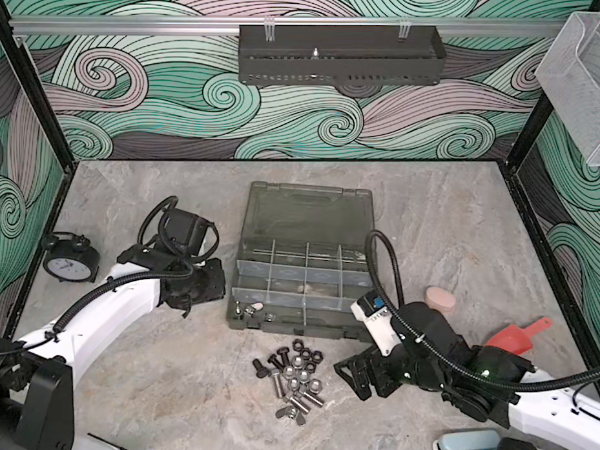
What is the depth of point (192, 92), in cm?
112.5
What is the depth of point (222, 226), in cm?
110.6
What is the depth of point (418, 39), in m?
0.969
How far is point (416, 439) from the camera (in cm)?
80.9
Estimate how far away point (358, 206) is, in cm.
115.7
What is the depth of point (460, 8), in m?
0.961
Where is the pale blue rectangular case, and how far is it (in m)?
(455, 443), 0.763 m
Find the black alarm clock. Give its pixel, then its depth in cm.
(70, 257), 93.8 cm
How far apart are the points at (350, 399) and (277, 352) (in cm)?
15.6
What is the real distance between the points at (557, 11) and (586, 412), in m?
0.813
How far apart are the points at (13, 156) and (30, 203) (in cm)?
12.2
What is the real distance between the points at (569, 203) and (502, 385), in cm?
68.2
